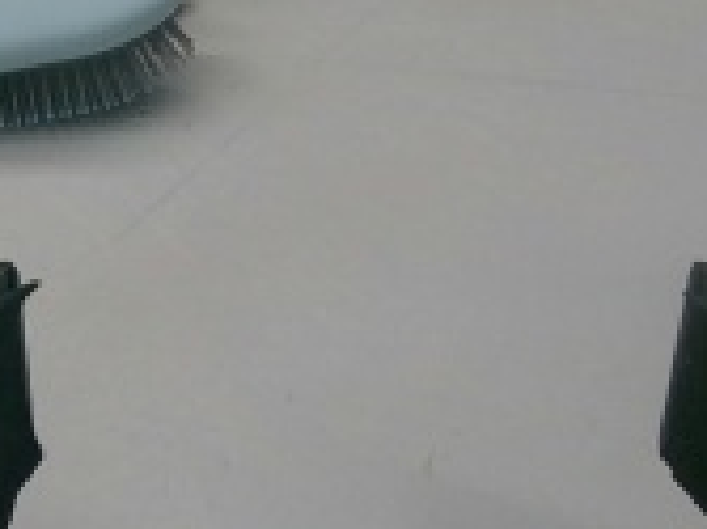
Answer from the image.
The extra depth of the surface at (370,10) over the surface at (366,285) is 0.17 m.
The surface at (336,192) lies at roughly 0.27 m from the camera.
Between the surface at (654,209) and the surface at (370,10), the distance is 0.19 m.
